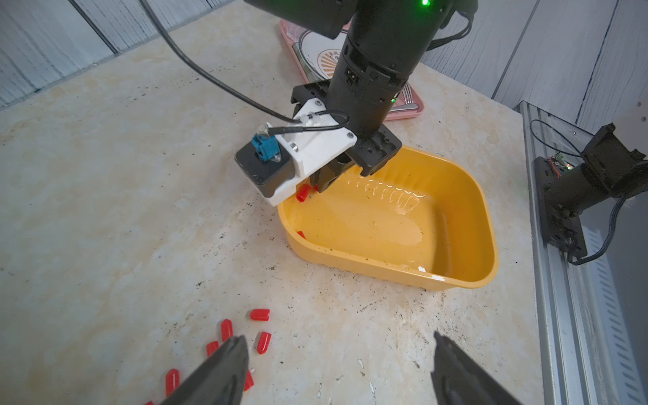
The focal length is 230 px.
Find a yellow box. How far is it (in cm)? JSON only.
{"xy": [401, 225], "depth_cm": 30.9}
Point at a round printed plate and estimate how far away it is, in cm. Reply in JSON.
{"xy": [322, 56], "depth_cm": 42.7}
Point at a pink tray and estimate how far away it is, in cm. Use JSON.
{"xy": [412, 113], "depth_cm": 43.2}
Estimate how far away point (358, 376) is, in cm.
21.8
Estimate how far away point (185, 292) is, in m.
0.218
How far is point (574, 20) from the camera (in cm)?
46.7
